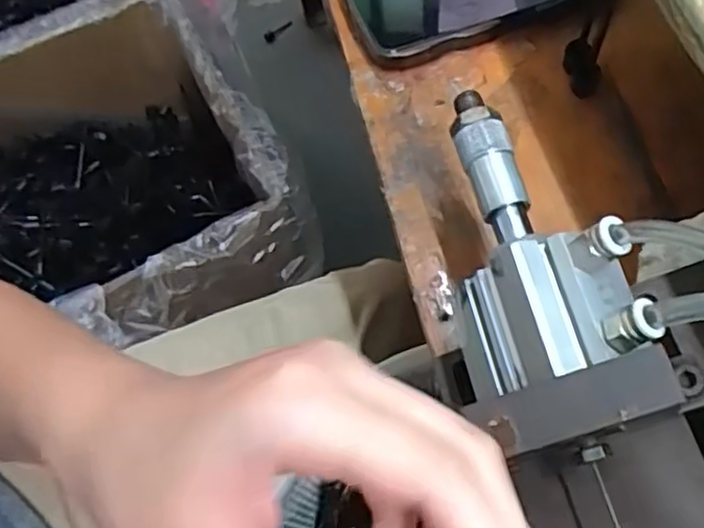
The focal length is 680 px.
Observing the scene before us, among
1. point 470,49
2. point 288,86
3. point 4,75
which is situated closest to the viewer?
point 470,49

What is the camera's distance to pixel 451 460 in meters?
0.162

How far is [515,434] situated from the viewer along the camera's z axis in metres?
0.223

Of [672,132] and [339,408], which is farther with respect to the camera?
[672,132]

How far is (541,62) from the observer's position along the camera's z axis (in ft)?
1.260

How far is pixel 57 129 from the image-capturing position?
84.4cm

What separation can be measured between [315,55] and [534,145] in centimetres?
97.1

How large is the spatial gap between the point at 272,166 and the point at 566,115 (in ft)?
1.171

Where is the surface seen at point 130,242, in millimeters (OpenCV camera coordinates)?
(-246, -27, 803)

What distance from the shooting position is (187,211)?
0.864 m

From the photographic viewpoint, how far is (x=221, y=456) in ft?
0.562

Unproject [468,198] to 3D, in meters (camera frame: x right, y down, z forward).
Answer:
(0.062, -0.035, 0.357)

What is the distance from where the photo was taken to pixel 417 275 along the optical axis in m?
0.348

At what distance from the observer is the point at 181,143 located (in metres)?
0.900

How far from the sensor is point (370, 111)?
38.6cm

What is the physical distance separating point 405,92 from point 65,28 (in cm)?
52.1

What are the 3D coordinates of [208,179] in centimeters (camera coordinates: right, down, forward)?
(-18.3, -11.2, 90.8)

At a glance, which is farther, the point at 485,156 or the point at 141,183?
the point at 141,183

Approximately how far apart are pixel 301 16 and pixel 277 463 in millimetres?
1201

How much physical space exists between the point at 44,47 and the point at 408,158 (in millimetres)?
557

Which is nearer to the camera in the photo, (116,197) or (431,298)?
(431,298)

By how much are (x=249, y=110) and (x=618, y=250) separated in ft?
1.769

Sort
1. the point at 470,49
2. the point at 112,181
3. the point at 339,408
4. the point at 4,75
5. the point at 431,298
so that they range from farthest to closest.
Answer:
the point at 112,181
the point at 4,75
the point at 470,49
the point at 431,298
the point at 339,408
